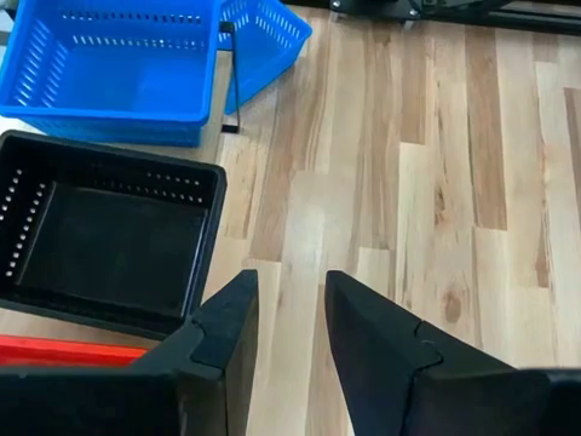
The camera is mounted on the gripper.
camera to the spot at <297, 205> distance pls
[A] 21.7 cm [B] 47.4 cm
B
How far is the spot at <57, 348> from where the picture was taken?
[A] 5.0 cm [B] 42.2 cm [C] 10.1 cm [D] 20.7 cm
D
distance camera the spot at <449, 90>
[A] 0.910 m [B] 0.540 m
B
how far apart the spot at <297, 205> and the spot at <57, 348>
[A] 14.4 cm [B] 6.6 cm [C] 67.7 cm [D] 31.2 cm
D
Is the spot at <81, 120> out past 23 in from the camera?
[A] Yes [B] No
B
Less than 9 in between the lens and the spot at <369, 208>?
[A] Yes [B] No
B
